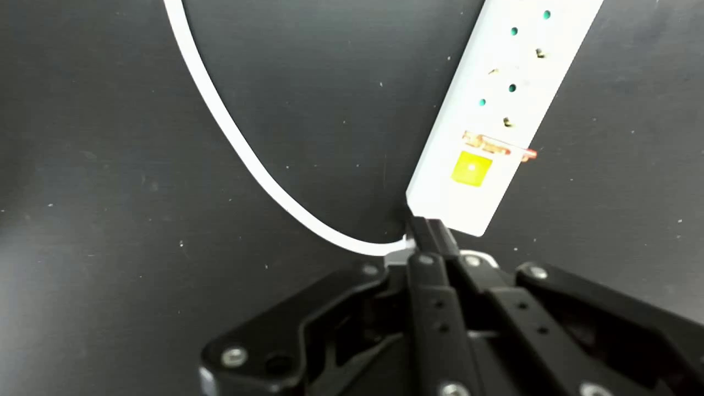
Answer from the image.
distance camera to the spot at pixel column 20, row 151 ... 27.7 cm
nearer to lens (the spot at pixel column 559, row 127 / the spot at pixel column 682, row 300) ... the spot at pixel column 559, row 127
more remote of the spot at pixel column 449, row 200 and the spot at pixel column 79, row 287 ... the spot at pixel column 79, row 287
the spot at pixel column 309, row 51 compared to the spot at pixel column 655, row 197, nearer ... the spot at pixel column 309, row 51
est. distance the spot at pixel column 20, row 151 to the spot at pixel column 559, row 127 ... 36.8 cm
